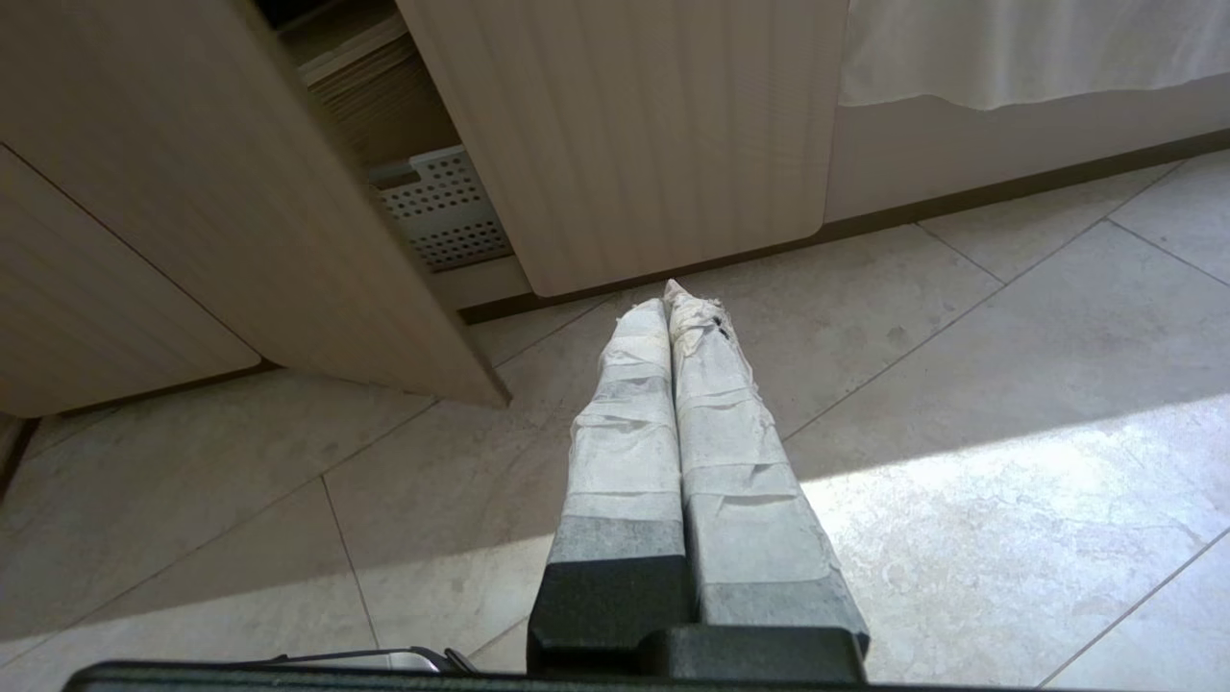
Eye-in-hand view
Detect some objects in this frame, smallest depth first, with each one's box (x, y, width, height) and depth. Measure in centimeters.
1. white curtain: [840, 0, 390, 110]; 65.3 cm
2. wooden cabinet: [398, 0, 449, 296]; 69.3 cm
3. wooden cabinet: [0, 146, 259, 271]; 79.9 cm
4. white plastic basket: [369, 146, 144, 125]; 81.8 cm

